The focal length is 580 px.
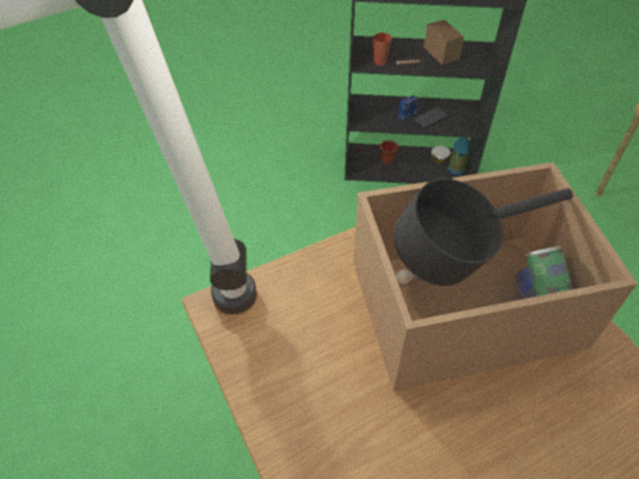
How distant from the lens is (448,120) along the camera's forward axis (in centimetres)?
234.7

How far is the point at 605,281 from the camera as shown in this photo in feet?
3.332

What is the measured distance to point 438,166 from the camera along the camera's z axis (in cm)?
256.9

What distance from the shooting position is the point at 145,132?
2735mm

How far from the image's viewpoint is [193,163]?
2.892 feet

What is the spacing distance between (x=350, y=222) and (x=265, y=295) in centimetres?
121.0

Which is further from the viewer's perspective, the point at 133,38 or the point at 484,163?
the point at 484,163

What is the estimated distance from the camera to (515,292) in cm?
120.1

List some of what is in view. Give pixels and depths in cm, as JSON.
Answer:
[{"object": "can", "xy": [548, 271], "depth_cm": 105.4}, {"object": "pot", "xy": [456, 230], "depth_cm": 109.5}]

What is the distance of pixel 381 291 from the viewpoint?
1030 mm

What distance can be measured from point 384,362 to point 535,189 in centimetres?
46.6

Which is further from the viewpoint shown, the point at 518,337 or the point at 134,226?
the point at 134,226

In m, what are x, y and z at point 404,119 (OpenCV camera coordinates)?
(0.345, -0.489, 2.339)

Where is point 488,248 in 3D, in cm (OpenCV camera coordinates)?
(30.2, 1.7, 102.7)

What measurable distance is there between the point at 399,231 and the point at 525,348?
319 mm

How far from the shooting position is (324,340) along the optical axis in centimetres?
113.4

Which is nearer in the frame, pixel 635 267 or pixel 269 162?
pixel 635 267

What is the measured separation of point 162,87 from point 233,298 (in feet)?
1.645
